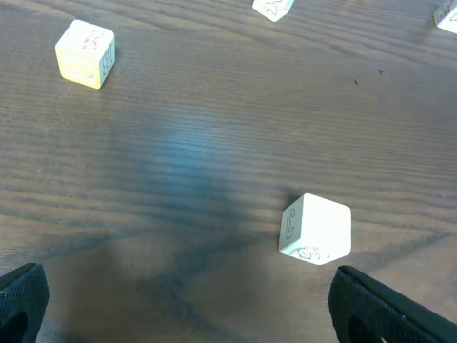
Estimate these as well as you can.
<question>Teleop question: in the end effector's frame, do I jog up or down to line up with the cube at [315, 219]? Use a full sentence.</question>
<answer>For pointing at the cube at [315, 219], the required vertical shift in the tool frame is down.</answer>
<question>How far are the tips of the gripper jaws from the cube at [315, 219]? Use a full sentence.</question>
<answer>The gap between the jaw tips and the cube at [315, 219] is about 10.8 cm.</answer>
